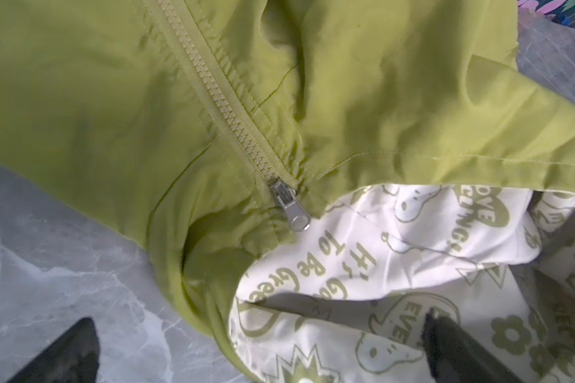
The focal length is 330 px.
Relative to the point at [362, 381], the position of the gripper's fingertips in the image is higher.
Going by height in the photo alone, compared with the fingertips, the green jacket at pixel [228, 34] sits higher.
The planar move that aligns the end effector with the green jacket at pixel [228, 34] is 0.02 m to the left and 0.06 m up.
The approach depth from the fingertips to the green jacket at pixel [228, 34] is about 0.12 m.
